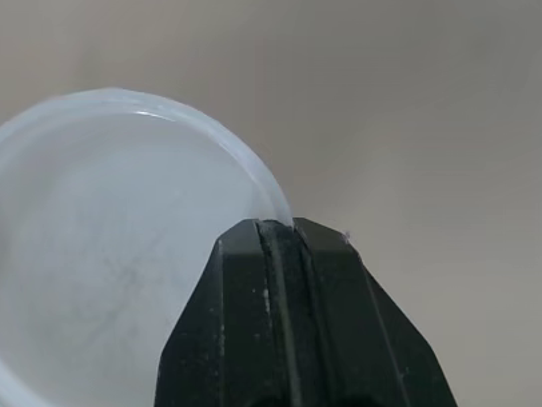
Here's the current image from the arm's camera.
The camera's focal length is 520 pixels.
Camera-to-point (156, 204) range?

10.8 cm

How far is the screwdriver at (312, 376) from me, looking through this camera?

Not found

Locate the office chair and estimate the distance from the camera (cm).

No office chair visible

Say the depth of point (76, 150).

10.4 cm

